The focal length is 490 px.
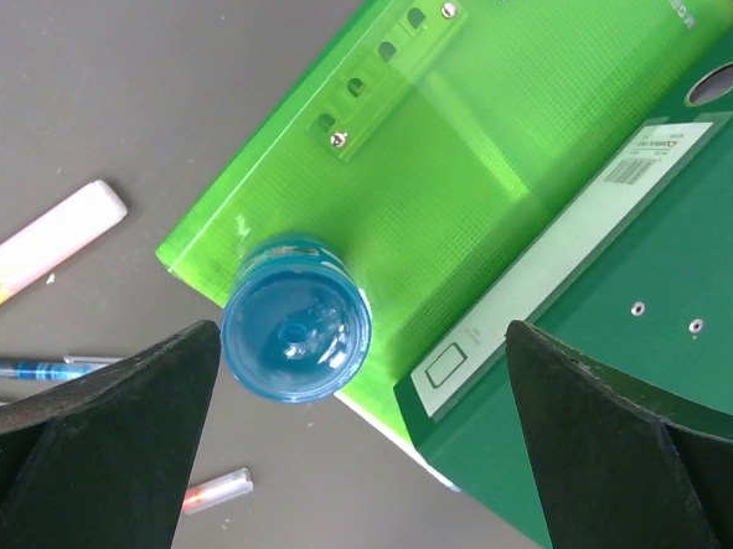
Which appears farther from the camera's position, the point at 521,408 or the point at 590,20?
the point at 590,20

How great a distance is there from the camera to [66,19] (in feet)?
0.778

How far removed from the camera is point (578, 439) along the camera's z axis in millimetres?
100

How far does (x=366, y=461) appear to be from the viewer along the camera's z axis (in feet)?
1.021

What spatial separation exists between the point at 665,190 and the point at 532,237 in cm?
8.3

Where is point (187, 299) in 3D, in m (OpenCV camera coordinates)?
(-0.101, 0.014, 0.275)

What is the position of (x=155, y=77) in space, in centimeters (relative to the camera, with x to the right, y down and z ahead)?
(-10.8, -10.1, 24.7)

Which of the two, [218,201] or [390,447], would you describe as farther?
[390,447]

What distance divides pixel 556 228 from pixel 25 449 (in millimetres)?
250

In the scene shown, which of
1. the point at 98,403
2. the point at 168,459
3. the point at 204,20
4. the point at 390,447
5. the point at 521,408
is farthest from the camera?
the point at 390,447

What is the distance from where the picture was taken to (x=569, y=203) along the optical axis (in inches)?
10.56

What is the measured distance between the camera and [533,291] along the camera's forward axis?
23.7 cm

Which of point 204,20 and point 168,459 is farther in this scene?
point 204,20

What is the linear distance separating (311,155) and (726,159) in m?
0.193

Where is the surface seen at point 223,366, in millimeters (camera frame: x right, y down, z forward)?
(-83, 54, 286)

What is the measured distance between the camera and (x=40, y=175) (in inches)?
9.92

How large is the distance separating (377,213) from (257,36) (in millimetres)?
111

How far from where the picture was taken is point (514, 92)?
0.264m

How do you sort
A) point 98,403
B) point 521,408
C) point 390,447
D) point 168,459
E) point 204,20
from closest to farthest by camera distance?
point 98,403 → point 168,459 → point 521,408 → point 204,20 → point 390,447

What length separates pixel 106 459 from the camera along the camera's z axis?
87 mm

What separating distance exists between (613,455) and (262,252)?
179 mm

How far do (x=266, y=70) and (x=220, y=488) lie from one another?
0.245 meters

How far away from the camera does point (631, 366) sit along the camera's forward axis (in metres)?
0.224
